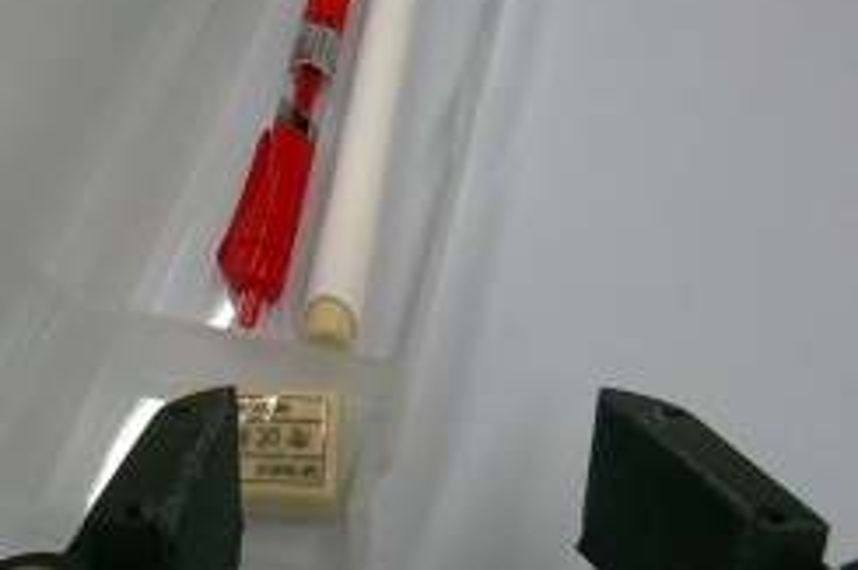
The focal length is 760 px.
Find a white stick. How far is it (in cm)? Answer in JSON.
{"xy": [351, 208], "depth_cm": 16.9}
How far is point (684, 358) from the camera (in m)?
0.160
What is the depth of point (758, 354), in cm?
15.9
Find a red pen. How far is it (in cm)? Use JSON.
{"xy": [253, 253], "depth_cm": 16.6}
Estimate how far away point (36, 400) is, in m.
0.164
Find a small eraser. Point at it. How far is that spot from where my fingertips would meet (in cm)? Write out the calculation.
Where the fingertips would meet: at (419, 439), depth ≈ 11.2 cm
Small eraser: at (292, 421), depth ≈ 14.2 cm
Ahead = object depth - fingertip depth = 14.2 - 11.2 = 3.0 cm
Right of the fingertips ≈ -2.1 cm
Down from the fingertips ≈ -0.1 cm
Distance = sqrt(ahead^2 + right^2 + down^2) = sqrt(3.0^2 + (-2.1)^2 + (-0.1)^2) = 3.7 cm
